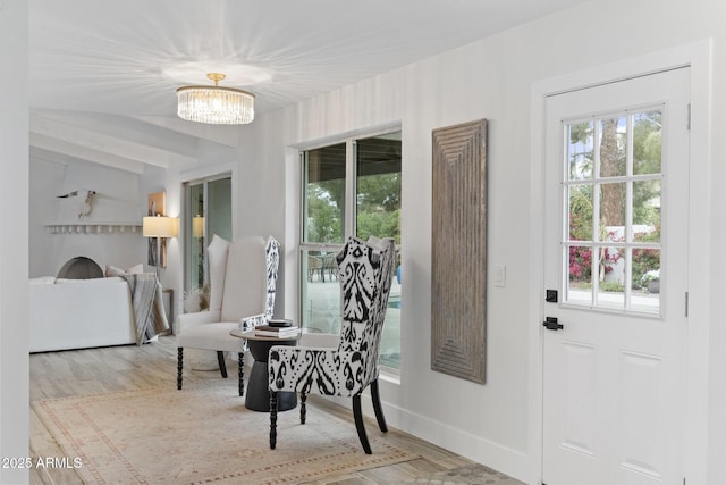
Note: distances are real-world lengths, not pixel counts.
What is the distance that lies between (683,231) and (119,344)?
6.37 meters

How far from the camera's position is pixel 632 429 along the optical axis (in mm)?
2889

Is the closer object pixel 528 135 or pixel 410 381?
pixel 528 135

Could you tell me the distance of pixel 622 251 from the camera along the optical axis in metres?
2.96

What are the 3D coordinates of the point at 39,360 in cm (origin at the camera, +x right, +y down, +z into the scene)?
(-328, 119, 645)

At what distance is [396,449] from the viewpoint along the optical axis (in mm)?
3879

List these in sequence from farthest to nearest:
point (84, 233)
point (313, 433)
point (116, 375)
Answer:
point (84, 233)
point (116, 375)
point (313, 433)

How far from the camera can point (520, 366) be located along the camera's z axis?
136 inches

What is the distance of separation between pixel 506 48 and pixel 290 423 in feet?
9.17

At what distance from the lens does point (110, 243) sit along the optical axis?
1064cm

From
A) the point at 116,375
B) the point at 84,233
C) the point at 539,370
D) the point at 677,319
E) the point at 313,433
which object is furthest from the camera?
the point at 84,233

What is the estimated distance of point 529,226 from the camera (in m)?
3.38

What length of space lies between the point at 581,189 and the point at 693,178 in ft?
1.97

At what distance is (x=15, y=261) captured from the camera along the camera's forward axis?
6.50 ft

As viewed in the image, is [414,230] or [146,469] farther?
[414,230]

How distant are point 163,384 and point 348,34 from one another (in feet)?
11.4

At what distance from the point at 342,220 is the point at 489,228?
1815mm

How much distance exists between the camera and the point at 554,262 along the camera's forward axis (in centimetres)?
325

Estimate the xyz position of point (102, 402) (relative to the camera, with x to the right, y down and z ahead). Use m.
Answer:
(-2.00, 1.23, 4.88)

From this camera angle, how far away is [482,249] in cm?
366

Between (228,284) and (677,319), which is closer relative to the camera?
(677,319)

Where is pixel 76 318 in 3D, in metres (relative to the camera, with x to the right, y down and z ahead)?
(-3.16, 0.84, 7.03)

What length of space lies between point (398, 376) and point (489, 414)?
1049 mm
